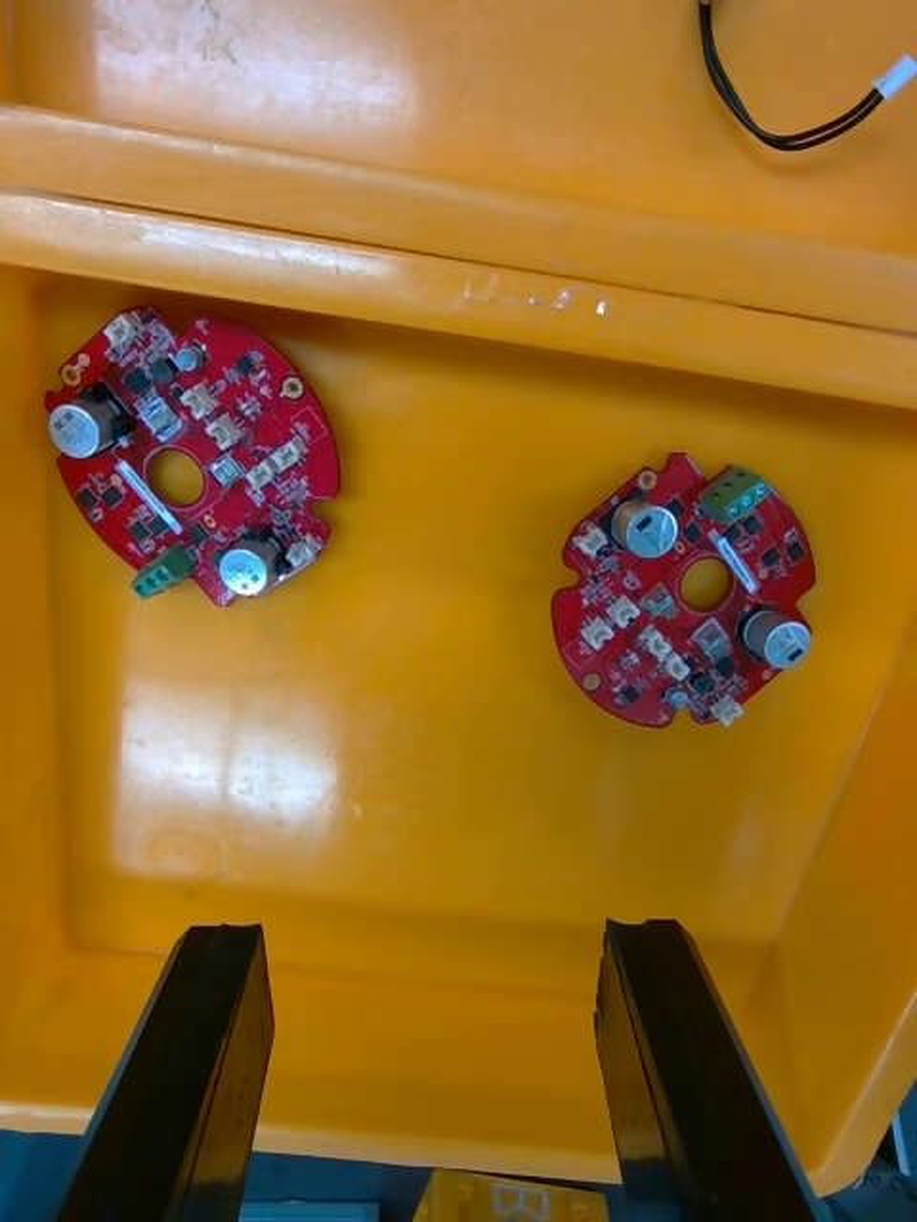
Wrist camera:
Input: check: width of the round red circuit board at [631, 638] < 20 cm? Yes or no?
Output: Yes
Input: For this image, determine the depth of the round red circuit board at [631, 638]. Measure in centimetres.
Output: 25.0 cm
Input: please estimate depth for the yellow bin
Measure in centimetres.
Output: 16.2 cm
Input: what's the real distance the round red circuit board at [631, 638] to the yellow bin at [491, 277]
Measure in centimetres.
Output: 13.2 cm
